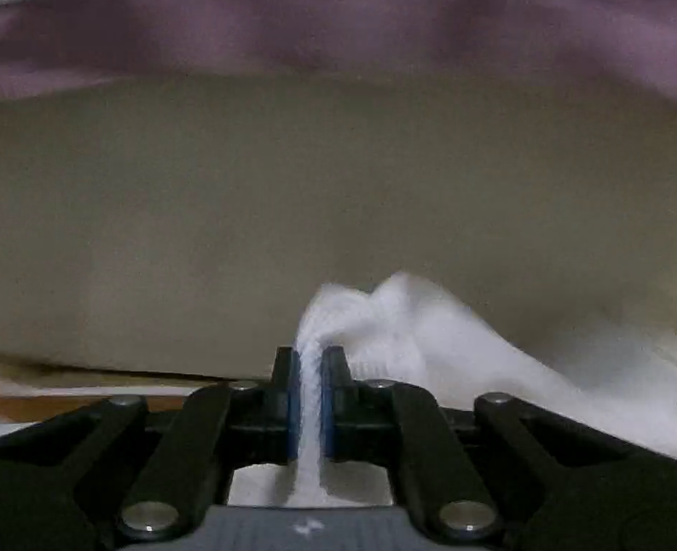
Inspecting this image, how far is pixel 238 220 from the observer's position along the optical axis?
0.27 meters

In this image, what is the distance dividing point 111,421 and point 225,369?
0.747ft

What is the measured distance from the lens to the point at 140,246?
0.27 m

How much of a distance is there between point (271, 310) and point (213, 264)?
41 millimetres

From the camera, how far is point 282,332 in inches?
11.91

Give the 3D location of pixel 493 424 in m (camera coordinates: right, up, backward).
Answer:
(0.027, -0.026, -0.090)

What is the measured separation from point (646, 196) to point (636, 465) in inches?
10.37

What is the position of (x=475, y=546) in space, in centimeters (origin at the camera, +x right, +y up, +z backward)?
(1.7, -3.4, -6.0)

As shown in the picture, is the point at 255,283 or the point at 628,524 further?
the point at 255,283

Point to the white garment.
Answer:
(623, 402)

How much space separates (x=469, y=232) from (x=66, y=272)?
22.2cm

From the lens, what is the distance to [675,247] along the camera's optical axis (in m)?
0.30

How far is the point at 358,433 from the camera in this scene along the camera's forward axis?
101mm

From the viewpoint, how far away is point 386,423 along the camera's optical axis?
0.330 ft

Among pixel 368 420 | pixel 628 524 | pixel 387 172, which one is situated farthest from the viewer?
pixel 387 172

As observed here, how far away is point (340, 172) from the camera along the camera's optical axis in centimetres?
26.1

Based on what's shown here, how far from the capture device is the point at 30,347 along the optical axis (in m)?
0.29

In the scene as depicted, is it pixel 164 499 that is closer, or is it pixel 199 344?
pixel 164 499
